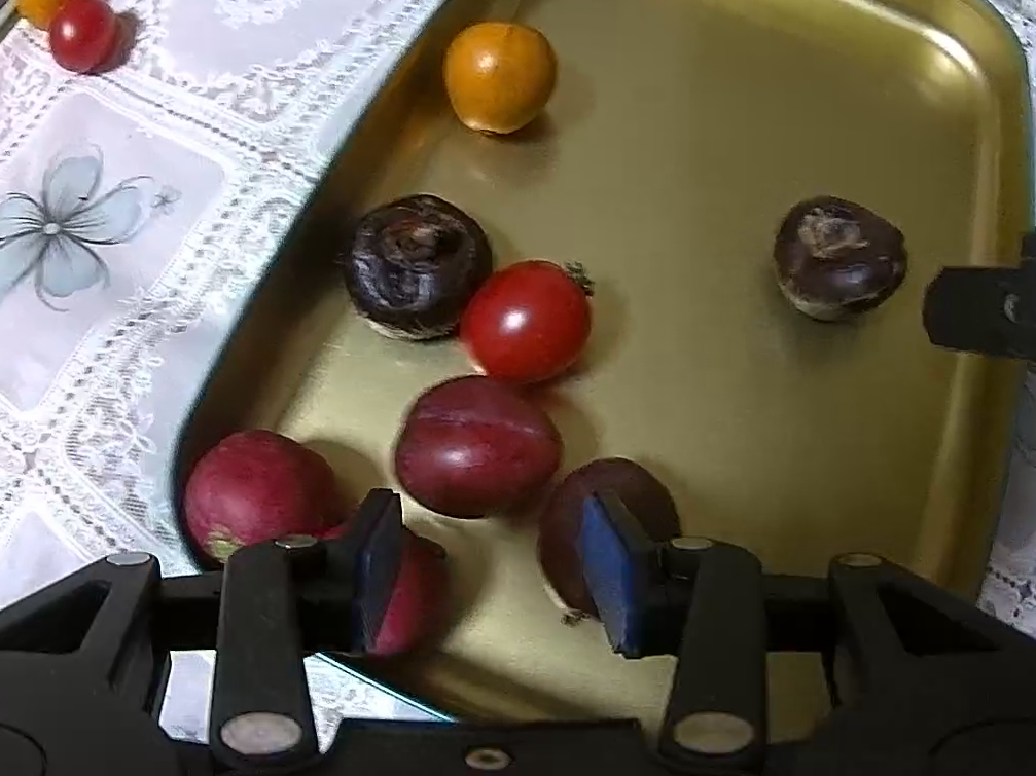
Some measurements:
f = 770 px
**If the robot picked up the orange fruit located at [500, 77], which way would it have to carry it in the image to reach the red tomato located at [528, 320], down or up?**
Down.

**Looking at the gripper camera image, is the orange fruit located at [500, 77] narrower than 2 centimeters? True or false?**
False.

